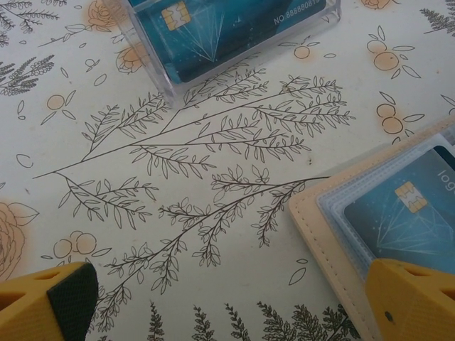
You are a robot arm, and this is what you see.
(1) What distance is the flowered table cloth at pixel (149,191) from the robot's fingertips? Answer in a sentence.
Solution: From the end effector fingertips to the flowered table cloth at pixel (149,191) it is 5.7 centimetres.
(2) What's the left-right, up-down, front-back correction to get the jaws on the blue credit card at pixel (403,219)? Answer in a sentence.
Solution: Expressed in the hand's own frame, the displacement to the blue credit card at pixel (403,219) is 6.9 centimetres right, 0.6 centimetres up and 2.3 centimetres forward.
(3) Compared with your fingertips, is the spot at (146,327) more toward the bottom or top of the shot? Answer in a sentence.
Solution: The spot at (146,327) is nearer the bottom of the shot than the fingertips.
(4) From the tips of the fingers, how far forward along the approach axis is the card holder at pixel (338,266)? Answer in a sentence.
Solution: For the fingertips to be even with the card holder at pixel (338,266), the arm must advance 1.6 centimetres.
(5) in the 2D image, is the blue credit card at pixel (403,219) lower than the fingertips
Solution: No.
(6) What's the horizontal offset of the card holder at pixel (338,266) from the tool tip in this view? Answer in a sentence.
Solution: Seen from the wrist camera, the card holder at pixel (338,266) is offset from the fingertips by 4.4 centimetres right.
